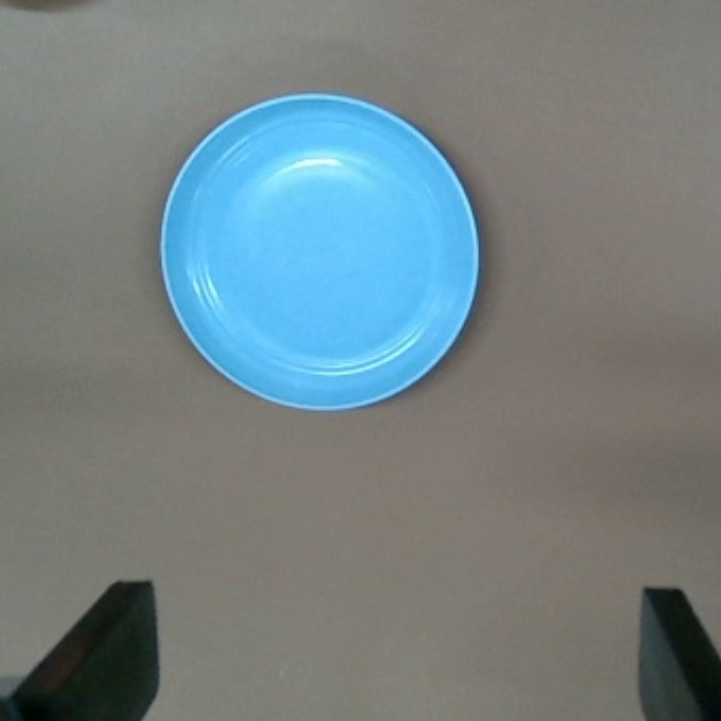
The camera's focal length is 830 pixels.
Prompt: What's the actual width across the blue plate? A rough figure will do. Don't use digits.
Response: Two hundred millimetres

